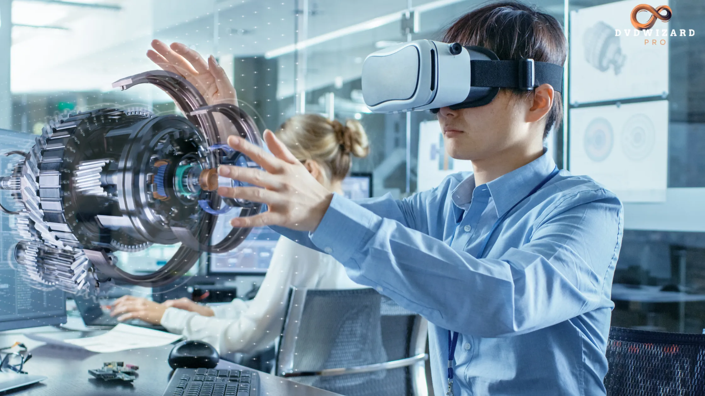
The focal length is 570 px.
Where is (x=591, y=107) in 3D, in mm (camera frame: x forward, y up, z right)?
(2160, 345, 907)

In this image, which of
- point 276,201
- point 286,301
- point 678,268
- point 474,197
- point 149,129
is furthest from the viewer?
point 678,268

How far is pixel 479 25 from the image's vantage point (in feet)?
2.66

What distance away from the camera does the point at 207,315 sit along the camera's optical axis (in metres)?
1.00

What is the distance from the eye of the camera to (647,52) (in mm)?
2018

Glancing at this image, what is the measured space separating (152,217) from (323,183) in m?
0.70

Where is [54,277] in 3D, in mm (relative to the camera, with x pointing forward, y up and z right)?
(877, -124, -460)

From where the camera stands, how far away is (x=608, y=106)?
2121 millimetres

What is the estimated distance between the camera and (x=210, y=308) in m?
0.99

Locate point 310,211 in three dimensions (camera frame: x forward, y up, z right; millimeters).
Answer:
(565, -13, -42)

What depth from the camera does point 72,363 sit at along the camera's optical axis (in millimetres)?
950

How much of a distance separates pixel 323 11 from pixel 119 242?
105 inches

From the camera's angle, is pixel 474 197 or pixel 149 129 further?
pixel 474 197

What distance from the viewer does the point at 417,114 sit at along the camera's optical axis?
123 inches

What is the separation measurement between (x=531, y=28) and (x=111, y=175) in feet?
1.97

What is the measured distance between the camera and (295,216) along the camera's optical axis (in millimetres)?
555

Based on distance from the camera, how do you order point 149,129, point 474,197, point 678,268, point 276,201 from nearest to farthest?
point 276,201, point 149,129, point 474,197, point 678,268

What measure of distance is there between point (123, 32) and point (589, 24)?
1.82 meters

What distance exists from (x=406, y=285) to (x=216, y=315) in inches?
21.8

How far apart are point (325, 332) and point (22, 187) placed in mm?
697

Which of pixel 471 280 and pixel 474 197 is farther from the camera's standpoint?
pixel 474 197

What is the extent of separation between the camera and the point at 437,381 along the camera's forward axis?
0.90 meters

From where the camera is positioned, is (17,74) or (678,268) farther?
(678,268)
